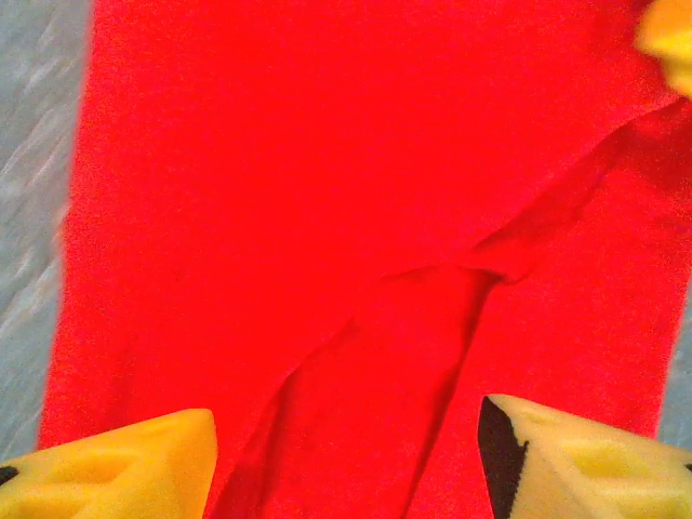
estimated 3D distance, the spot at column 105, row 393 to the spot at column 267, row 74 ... 14 centimeters
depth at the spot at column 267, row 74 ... 17 centimeters
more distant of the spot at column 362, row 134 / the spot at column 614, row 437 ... The spot at column 362, row 134
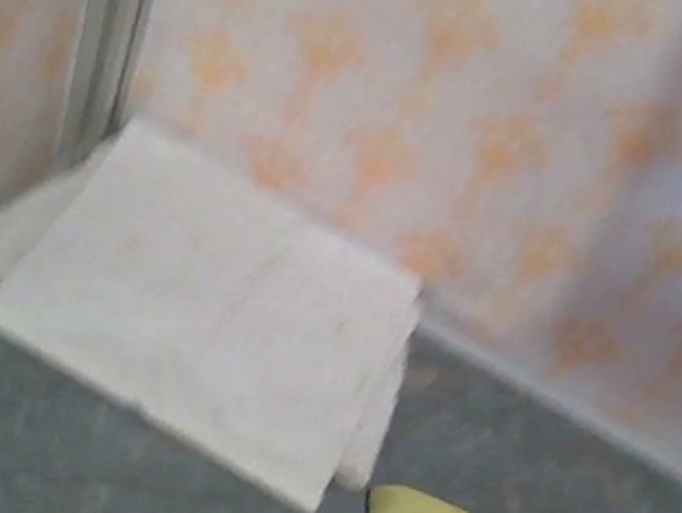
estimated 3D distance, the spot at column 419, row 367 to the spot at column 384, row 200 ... 13 centimeters
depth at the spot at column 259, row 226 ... 67 centimeters
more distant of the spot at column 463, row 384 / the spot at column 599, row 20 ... The spot at column 463, row 384
